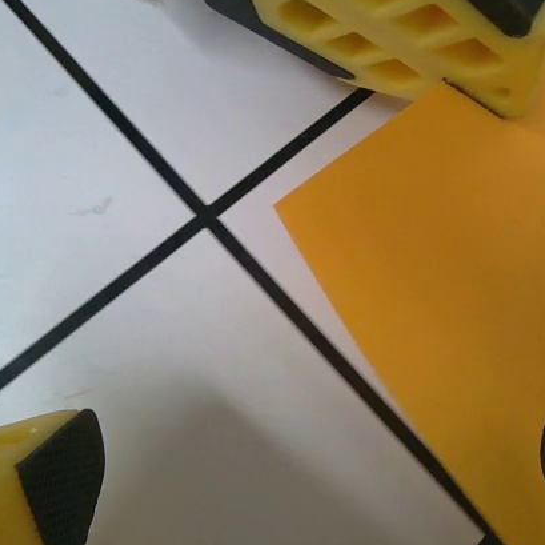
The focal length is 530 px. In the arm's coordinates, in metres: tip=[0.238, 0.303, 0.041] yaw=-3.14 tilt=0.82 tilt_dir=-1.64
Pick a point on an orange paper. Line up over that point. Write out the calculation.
Orange paper: pixel (539, 260)
Spot straight below the gripper: (313, 437)
Error right in the image ≈ 0.048 m
Error up in the image ≈ 0.035 m
Image right, in the arm's axes = (cos(yaw), sin(yaw)) = (cos(-3.14), sin(-3.14)) = (-1.000, -0.002)
Image up, in the arm's axes = (-sin(yaw), cos(yaw)) = (0.002, -1.000)
Move = error right × image right + error up × image up = 0.048 × (-1.000, -0.002) + 0.035 × (0.002, -1.000) = (-0.048, -0.035) m
Goal = tip + move = (0.238, 0.303) + (-0.048, -0.035) = (0.190, 0.268) m
Distance to move = √((-0.048)² + (-0.035)²) = 0.059 m
Lined up before the move (within 0.02 m)? 0.059 ≥ 0.02, so no
